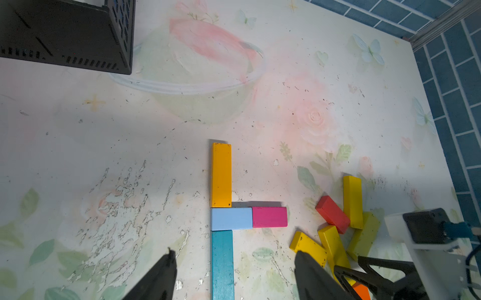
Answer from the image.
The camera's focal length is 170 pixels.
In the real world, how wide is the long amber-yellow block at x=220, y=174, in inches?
Around 1.1 inches, I'd say.
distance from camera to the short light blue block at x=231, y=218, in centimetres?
It's 23.7 centimetres away.
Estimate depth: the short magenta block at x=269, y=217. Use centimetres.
25.5 centimetres from the camera.
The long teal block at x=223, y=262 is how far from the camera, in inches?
8.8 inches or so.
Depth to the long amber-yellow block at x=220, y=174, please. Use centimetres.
Approximately 24.5 centimetres.
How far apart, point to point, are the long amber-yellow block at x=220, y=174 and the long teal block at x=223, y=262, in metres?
They're about 0.109 metres apart.
